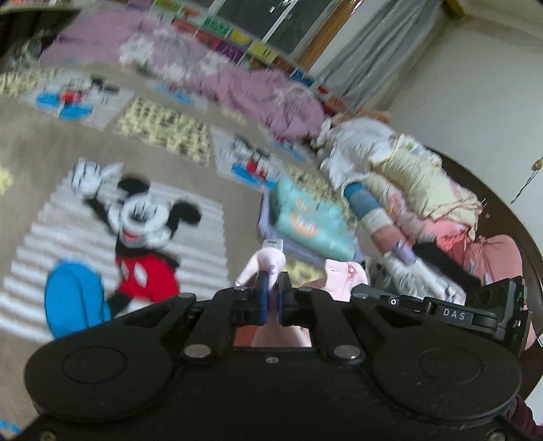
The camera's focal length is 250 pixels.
Looking at this photo, what's the depth of the spot at pixel column 413, row 196? Measure in m.
Answer: 0.81 metres
Looking at this photo, would you say the spot at pixel column 406, row 79 is nearer to the camera than the spot at pixel column 311, row 237?
Answer: No
Out of the spot at pixel column 83, row 165 and the spot at pixel column 313, row 16, which is closer in?
Answer: The spot at pixel column 83, row 165
From this vantage point, how far off is the spot at pixel column 252, row 39? Measure in m.
Answer: 1.27 metres
